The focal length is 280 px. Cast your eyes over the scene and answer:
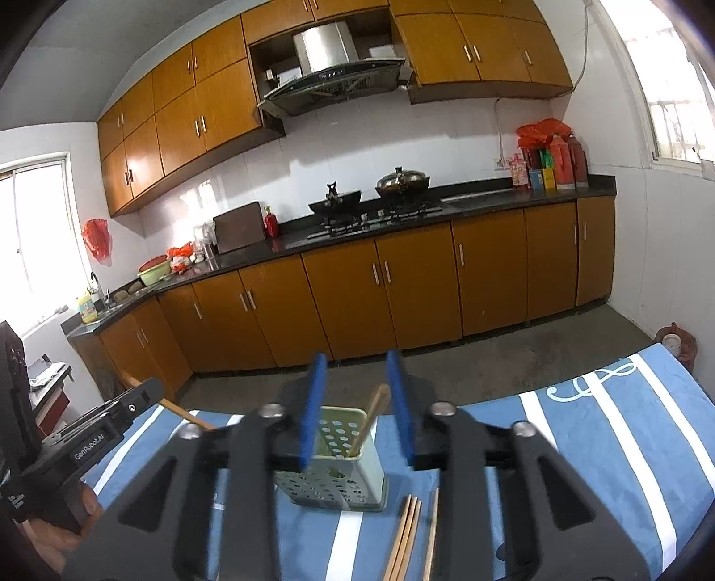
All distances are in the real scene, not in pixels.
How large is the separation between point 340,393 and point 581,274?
157.0cm

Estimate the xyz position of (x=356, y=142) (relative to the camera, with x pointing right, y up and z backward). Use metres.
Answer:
(0.004, 0.984, -1.622)

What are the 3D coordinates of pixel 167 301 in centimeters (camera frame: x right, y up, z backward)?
(-126.4, -6.4, -153.1)

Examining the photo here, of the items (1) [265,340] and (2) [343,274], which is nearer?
(2) [343,274]

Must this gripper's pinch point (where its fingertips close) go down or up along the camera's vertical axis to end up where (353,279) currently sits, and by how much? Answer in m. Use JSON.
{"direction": "up", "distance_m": 0.098}

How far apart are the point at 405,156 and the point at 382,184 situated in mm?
411

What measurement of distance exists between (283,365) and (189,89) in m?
1.959

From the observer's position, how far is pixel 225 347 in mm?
1621

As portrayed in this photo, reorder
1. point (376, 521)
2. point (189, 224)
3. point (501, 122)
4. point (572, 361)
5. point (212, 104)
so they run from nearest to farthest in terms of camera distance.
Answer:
point (376, 521), point (572, 361), point (212, 104), point (501, 122), point (189, 224)

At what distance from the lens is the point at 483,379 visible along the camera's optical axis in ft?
3.903

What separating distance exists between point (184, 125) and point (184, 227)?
90.4 centimetres

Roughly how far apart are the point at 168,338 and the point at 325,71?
192.9cm

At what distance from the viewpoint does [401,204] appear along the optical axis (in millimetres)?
1480

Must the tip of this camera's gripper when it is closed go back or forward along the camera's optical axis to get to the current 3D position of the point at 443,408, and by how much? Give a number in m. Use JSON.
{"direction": "back", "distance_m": 0.048}

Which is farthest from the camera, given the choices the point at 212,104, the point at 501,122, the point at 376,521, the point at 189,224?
the point at 189,224

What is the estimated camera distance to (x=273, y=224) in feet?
5.887

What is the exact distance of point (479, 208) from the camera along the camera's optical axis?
1190 millimetres

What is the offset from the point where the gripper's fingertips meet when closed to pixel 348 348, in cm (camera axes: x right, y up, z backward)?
(-4.6, -28.5, -141.6)

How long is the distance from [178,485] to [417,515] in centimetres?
30.1

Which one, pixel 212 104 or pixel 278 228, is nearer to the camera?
pixel 212 104

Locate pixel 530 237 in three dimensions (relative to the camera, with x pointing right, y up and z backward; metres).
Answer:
(0.911, 0.281, -1.208)

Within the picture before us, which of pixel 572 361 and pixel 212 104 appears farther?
pixel 212 104

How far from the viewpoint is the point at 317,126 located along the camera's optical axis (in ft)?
5.242

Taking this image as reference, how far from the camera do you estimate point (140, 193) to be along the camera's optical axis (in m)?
1.472

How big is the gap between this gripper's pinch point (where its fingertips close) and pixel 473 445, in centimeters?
7.3

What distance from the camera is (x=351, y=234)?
1.295 m

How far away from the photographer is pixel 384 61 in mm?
1039
